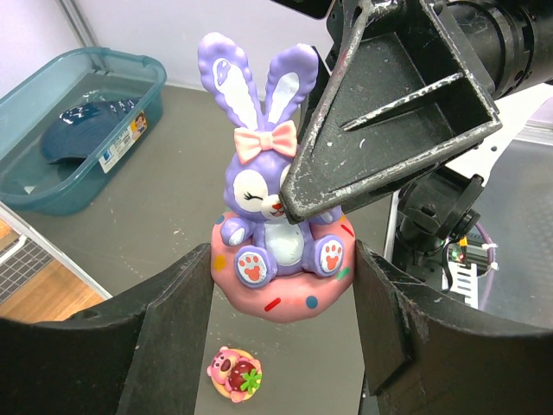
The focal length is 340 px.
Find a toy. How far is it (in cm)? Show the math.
Pixel: (235, 372)
Edges: (213, 359), (257, 388)
Span in pixels = sqrt((257 - 213)^2 + (388 - 359)^2) = 53 px
Actual span: about 6.2 cm
Distance = focal length * actual span / span in pixels = 340 * 6.2 / 53 = 39.8 cm
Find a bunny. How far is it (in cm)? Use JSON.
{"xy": [285, 250], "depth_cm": 12.6}
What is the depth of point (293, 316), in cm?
12.8
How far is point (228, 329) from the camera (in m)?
0.441
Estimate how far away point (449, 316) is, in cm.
7.1
